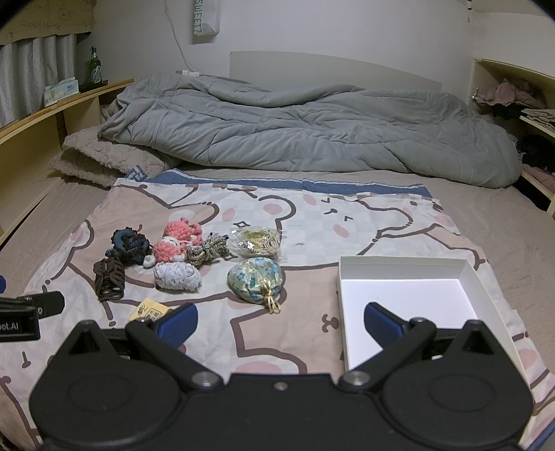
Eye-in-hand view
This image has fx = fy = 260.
For this photo, is pixel x=449, y=145 or the pouch at x=255, y=277 closer to the camera?
(A) the pouch at x=255, y=277
(B) pixel x=449, y=145
(A) the pouch at x=255, y=277

How far from the white open box at x=409, y=298 is pixel x=306, y=320?
(A) 39.8 centimetres
(B) 18.9 centimetres
(B) 18.9 centimetres

For this image, determine the depth of pixel x=260, y=275.
(A) 40.6 centimetres
(B) 15.1 centimetres
(C) 24.8 centimetres
(A) 40.6 centimetres

Report the point-to-point distance between the pouch at x=255, y=277 and pixel x=409, y=297.
(A) 14.5 centimetres
(B) 26.7 centimetres
(C) 7.9 centimetres
(D) 4.3 centimetres
(B) 26.7 centimetres

please estimate depth for the white open box at x=409, y=298
(A) 85.4 centimetres
(B) 180.9 centimetres
(C) 40.4 centimetres
(D) 19.1 centimetres
(C) 40.4 centimetres

